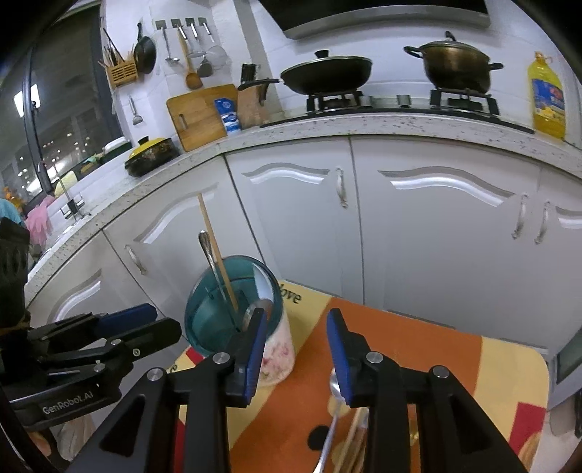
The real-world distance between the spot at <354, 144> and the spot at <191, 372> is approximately 50.8 centimetres.
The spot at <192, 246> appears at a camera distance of 68.0 centimetres.
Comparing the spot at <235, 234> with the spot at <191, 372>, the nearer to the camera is the spot at <191, 372>.
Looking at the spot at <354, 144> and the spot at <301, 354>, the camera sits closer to the spot at <301, 354>.
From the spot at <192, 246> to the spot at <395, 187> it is 61.6 centimetres.
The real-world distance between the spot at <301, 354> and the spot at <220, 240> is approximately 58.1 centimetres.
